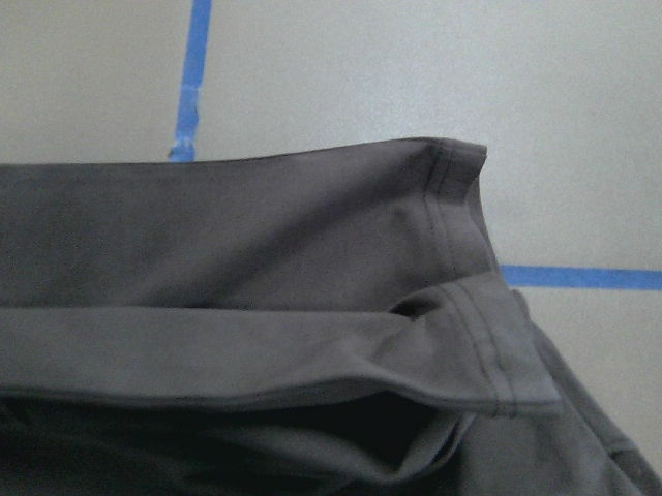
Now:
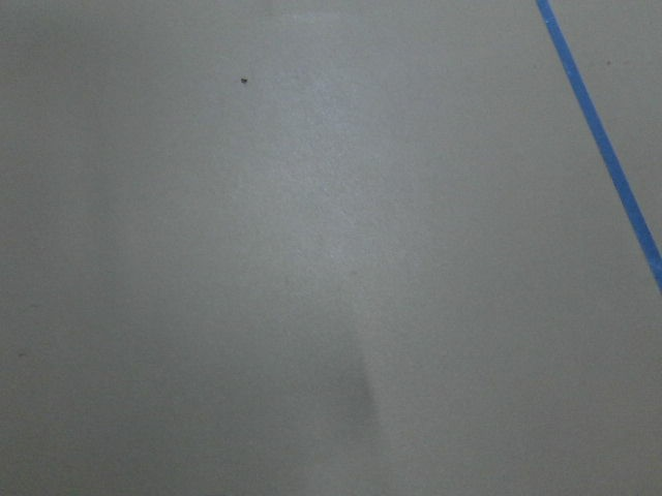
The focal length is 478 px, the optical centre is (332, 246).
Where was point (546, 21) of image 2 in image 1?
out of view
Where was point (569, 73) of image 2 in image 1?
out of view
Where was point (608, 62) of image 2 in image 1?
out of view
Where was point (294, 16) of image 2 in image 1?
out of view
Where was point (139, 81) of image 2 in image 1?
out of view
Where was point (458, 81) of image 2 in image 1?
out of view
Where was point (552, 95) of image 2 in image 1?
out of view
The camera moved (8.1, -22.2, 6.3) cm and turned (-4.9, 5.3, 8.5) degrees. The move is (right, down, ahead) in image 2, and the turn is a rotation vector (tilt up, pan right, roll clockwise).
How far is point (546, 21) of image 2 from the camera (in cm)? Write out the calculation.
Same point in image 1: out of view, so can't triangulate
Depth ≈ 33.7 cm
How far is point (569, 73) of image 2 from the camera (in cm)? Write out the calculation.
Same point in image 1: out of view, so can't triangulate
Depth ≈ 32.1 cm
